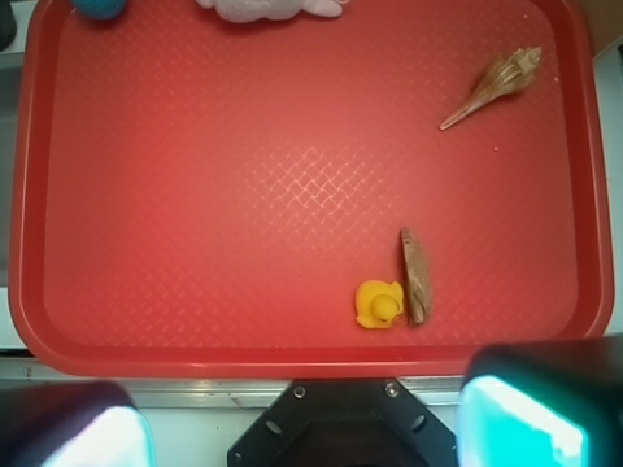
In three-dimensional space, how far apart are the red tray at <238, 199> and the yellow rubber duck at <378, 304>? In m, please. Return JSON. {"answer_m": 0.120}
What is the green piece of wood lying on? The wood is brown, not green; it's on a tray.
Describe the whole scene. A red tray with a textured surface holds a few small objects, seen from above. A yellow rubber duck sits beside a piece of brown wood near the bottom, and a tan seashell lies at the upper right. A blue ball and a pale, plush-looking object are partly cut off at the top, and dark gripper parts show along the bottom edge.
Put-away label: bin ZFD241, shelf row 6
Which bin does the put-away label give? Bin ZFD241
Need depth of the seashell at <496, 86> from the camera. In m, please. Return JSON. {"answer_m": 0.296}
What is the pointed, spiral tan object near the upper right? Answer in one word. Seashell
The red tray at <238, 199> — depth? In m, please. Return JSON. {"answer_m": 0.302}
